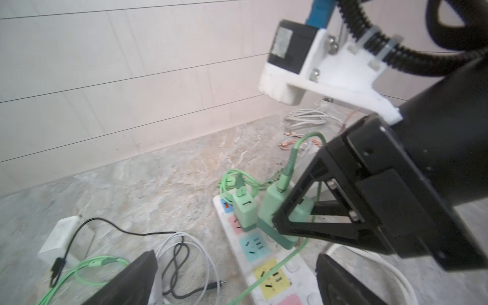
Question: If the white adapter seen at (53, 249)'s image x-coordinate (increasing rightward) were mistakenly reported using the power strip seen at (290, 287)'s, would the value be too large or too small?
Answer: too large

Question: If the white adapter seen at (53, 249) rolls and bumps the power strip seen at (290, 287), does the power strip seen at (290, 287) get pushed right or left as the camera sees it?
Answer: right

